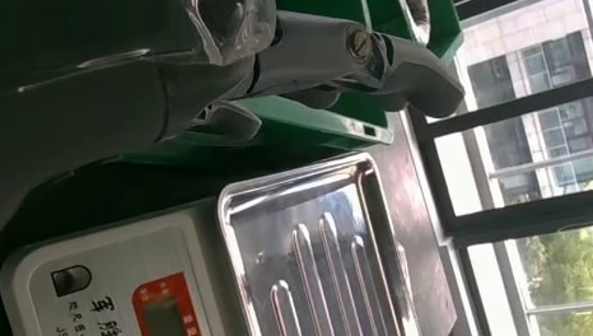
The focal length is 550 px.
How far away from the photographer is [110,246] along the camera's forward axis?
0.28 m

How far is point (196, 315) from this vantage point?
0.941 feet

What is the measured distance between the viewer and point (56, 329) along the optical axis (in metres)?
0.26

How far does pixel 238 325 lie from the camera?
29.6cm

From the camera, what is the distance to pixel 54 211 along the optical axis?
31.7 centimetres

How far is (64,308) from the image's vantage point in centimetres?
26.2

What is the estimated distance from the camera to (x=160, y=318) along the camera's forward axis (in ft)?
0.92

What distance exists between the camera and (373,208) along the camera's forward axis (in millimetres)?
482

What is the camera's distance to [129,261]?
0.911 ft
